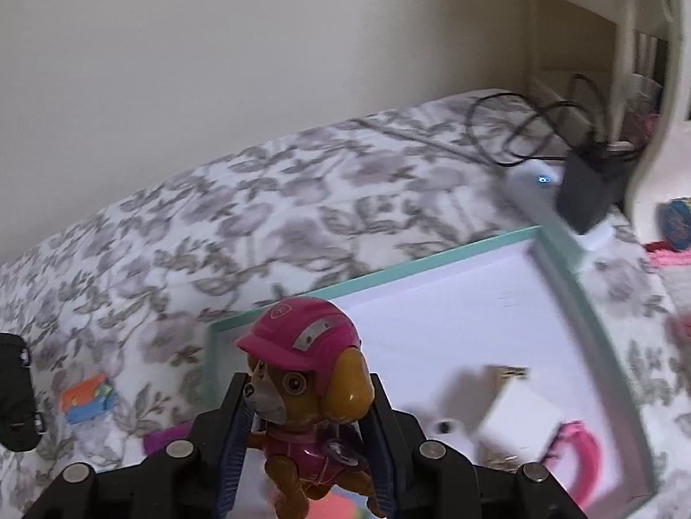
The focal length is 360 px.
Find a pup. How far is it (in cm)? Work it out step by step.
Location: (309, 383)
Edge pixels: (259, 416), (372, 402)
Apparent span = √((372 − 259)² + (416 − 402)²) = 114 px
Real span ≈ 3.3 cm
Depth = focal length × real span / apparent span = 360 × 3.3 / 114 = 10.4 cm
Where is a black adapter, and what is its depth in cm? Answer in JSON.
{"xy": [584, 196], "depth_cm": 19.7}
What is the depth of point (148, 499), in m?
0.060
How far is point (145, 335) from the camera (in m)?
0.345
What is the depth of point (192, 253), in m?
0.387
